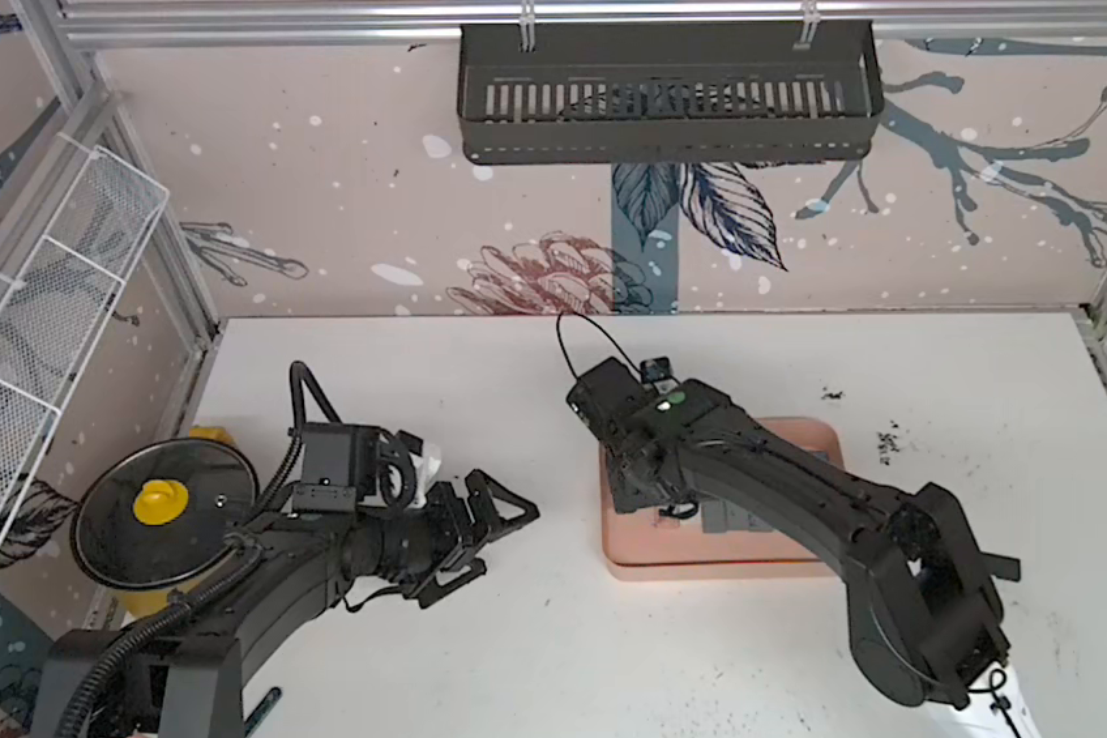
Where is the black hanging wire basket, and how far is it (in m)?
(565, 101), 1.076 m
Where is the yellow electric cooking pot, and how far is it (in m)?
(154, 517), 0.884 m
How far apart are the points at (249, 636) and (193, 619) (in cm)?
4.1
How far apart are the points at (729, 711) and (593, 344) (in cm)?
38.0
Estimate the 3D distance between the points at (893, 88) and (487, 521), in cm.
64.7
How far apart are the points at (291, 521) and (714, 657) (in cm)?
44.5
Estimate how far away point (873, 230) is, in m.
1.186
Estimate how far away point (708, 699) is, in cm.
91.0
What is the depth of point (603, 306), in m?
1.257
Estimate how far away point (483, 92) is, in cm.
95.5
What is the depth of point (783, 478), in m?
0.685
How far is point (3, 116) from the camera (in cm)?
94.6
